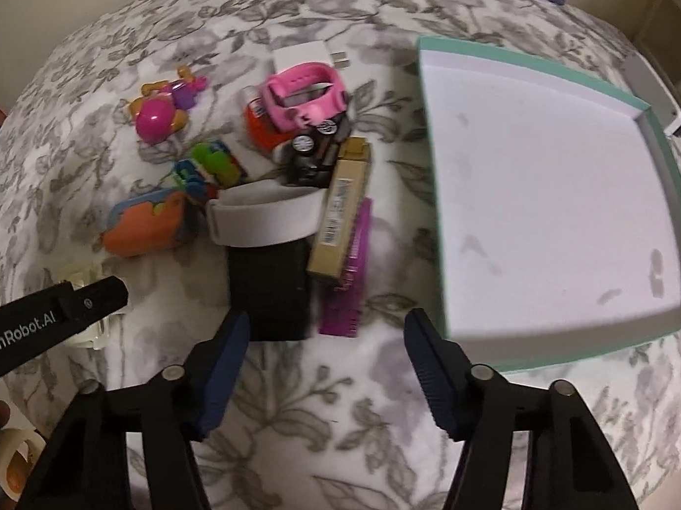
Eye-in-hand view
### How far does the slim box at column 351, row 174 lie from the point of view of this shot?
Maybe 15.5 cm.

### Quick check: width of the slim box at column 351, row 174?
About 1.6 cm, judging by the image.

